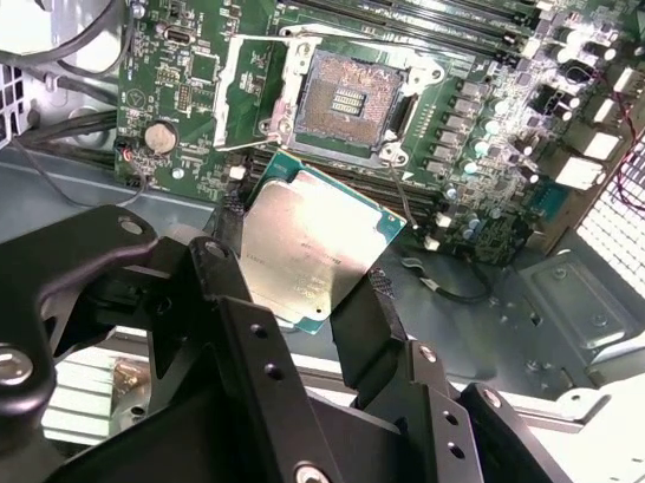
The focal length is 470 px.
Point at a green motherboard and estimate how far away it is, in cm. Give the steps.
Pixel: (473, 109)
Edges: (118, 132), (619, 132)
Apparent span = 619 - 118 = 501 px
True span ≈ 31.2 cm
Distance from the camera = focal length · true span / apparent span = 470 · 31.2 / 501 = 29.3 cm
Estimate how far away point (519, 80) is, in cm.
28.4
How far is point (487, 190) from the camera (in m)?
0.33
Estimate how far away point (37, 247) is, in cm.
8.7
